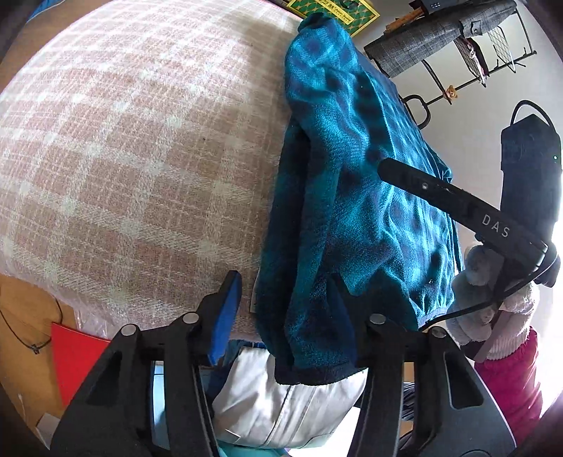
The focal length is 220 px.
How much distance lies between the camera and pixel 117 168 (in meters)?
0.098

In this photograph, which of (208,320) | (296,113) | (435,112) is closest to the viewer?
(208,320)

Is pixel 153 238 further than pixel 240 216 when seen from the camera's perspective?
No

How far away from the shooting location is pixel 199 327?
7.3 cm

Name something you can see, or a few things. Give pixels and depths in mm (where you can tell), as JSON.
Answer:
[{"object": "pink checked cover", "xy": [141, 158], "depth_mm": 108}, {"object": "red sheet", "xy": [77, 359]}, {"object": "teal plaid garment", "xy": [352, 176], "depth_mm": 154}]

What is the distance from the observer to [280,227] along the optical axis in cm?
13.3

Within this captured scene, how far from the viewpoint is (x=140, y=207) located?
0.102 metres

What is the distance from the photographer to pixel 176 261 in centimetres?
10.5

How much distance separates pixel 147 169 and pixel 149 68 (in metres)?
0.104

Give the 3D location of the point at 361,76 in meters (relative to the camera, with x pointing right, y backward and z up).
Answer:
(0.129, -0.271, 0.235)

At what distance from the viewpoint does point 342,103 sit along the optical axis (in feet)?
0.616

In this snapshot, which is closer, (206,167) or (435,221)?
(206,167)

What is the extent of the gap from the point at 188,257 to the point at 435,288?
0.277 metres

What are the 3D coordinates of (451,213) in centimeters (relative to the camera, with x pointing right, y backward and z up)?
(11.6, -11.4, 0.7)

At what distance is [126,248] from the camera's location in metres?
0.093

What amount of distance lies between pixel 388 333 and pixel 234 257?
0.298 feet

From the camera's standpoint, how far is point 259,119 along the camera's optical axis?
16.3cm
